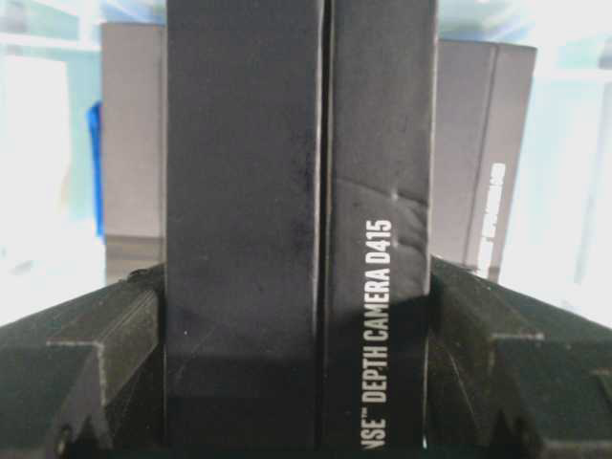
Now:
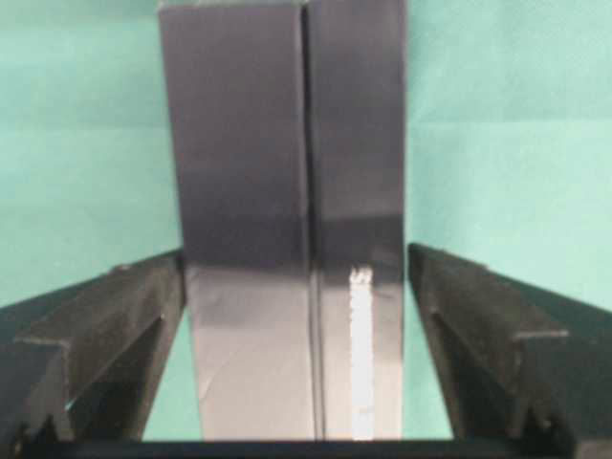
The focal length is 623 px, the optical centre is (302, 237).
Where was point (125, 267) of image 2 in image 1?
on the gripper
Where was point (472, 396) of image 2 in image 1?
on the gripper
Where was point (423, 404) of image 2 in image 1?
out of view
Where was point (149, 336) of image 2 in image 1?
on the gripper
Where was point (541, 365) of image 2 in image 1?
on the gripper
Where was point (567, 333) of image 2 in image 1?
on the gripper
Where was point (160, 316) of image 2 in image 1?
on the gripper
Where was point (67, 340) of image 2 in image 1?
on the gripper
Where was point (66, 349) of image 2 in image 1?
on the gripper
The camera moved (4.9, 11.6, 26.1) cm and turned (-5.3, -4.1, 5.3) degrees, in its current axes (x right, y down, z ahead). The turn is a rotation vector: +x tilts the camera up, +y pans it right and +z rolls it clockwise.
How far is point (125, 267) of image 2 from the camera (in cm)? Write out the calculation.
In image 1: it moves with the camera, so can't triangulate
Depth ≈ 13.3 cm
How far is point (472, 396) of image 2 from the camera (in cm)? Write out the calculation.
In image 1: it moves with the camera, so can't triangulate
Depth ≈ 12.3 cm
